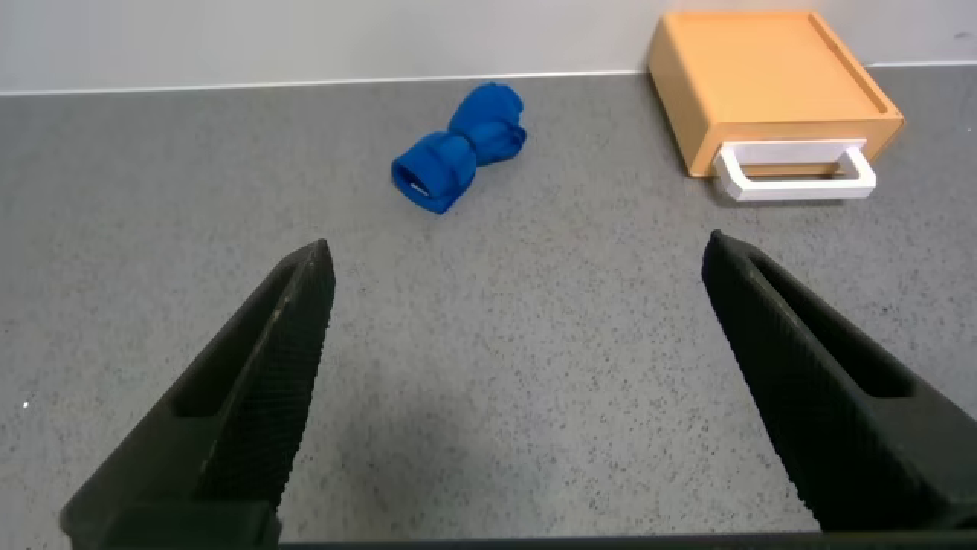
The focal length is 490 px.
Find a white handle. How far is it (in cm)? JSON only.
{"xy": [826, 152], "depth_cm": 50.9}
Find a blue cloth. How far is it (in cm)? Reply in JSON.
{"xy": [483, 139], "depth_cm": 53.3}
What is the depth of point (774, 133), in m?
0.49
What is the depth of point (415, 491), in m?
0.36
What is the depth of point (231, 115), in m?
0.62
